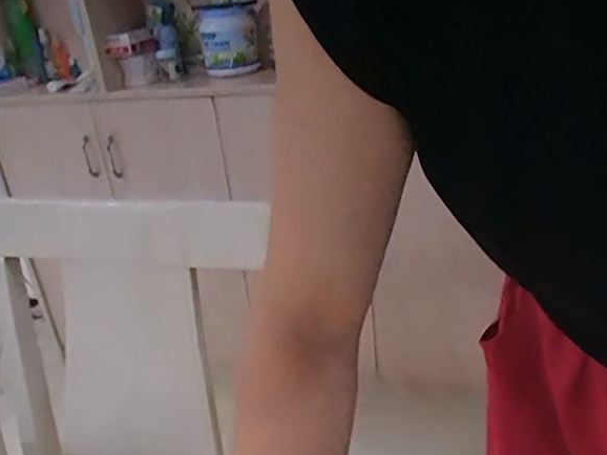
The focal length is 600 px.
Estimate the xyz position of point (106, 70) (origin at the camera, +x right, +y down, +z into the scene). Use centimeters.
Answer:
(-49.2, -39.3, 151.1)

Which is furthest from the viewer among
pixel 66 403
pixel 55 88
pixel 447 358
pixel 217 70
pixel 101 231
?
pixel 55 88

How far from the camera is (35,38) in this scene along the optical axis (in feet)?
5.674

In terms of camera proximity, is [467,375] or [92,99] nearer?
[467,375]

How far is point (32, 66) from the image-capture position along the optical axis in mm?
1670

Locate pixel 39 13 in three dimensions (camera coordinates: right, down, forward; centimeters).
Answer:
(-76.4, -62.1, 175.2)

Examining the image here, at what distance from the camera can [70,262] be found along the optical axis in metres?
0.658

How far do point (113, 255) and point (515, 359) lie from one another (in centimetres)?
42.0

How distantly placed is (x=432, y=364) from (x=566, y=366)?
88.8 centimetres

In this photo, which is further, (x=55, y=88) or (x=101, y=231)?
(x=55, y=88)

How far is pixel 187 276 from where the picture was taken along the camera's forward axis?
2.115 ft

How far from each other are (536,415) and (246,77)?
3.895 ft

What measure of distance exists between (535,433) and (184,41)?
134.4 cm

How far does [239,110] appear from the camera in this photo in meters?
1.516

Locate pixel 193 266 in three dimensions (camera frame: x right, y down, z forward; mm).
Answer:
(-116, 42, 638)

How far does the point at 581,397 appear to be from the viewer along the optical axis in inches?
18.51

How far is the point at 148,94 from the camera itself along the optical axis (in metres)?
1.529

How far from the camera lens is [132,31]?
153.7cm

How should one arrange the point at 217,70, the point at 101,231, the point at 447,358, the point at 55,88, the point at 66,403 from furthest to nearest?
the point at 55,88 > the point at 217,70 > the point at 447,358 > the point at 66,403 > the point at 101,231

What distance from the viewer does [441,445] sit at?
4.272ft

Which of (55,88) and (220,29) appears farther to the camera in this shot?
(55,88)

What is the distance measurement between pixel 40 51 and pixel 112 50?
34.8 centimetres

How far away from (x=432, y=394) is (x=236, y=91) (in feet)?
2.849
